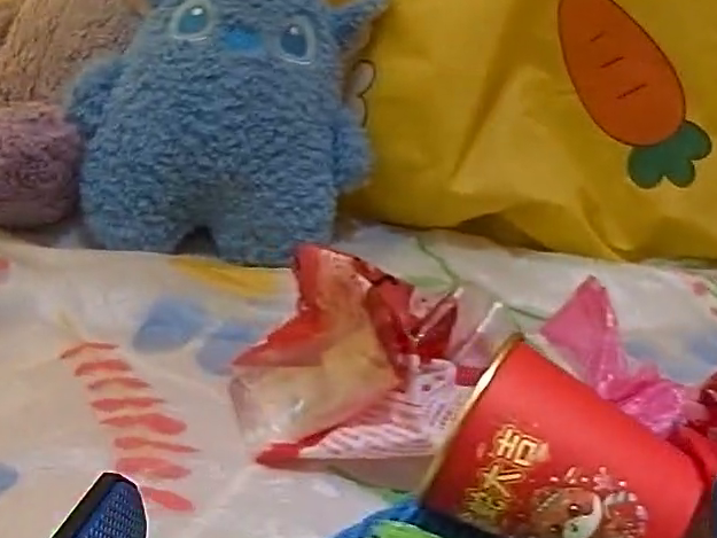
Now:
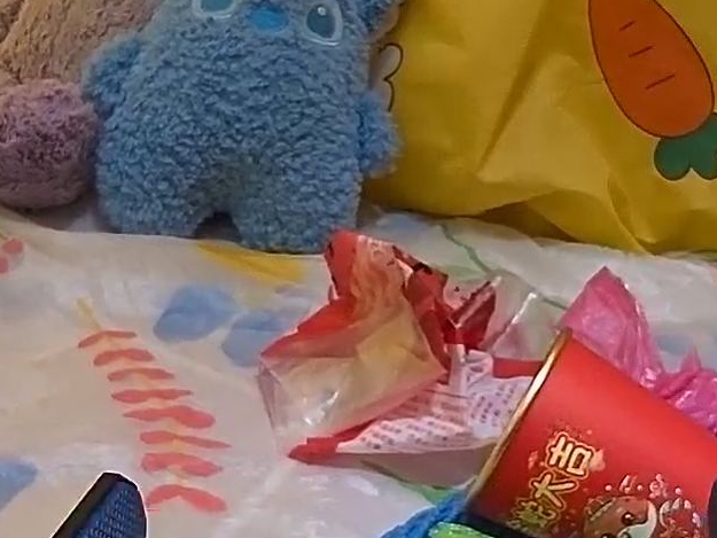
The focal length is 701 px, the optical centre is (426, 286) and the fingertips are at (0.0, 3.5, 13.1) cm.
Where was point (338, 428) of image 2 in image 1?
[303, 434]
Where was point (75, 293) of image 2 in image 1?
[57, 306]
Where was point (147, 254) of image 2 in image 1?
[126, 268]
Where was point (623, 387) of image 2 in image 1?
[571, 387]
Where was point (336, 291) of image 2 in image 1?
[304, 303]
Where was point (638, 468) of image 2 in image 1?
[583, 460]
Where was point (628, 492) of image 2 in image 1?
[573, 484]
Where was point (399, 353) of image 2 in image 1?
[361, 362]
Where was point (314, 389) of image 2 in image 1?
[282, 396]
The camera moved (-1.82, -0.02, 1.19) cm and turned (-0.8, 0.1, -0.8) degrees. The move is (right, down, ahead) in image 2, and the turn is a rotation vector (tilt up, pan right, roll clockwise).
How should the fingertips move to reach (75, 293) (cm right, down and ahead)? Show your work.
In image 1: (57, 306)
Lens distortion: too large to triangulate
Depth by eye ≈ 31.2 cm
Right of the camera ≈ -17.2 cm
Down from the camera ≈ 0.3 cm
From the fingertips = (right, down, depth) − fingertips = (-17.2, 0.3, 31.2) − (0.0, 3.5, 13.1) = (-17.2, -3.2, 18.1) cm
Is that point where the fingertips would close? no
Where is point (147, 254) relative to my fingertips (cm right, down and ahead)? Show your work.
In image 1: (126, 268)
Lens distortion: too large to triangulate
Depth by eye ≈ 34.4 cm
Right of the camera ≈ -14.5 cm
Down from the camera ≈ -1.7 cm
From the fingertips = (right, down, depth) − fingertips = (-14.5, -1.7, 34.4) − (0.0, 3.5, 13.1) = (-14.5, -5.2, 21.3) cm
Is that point where the fingertips would close? no
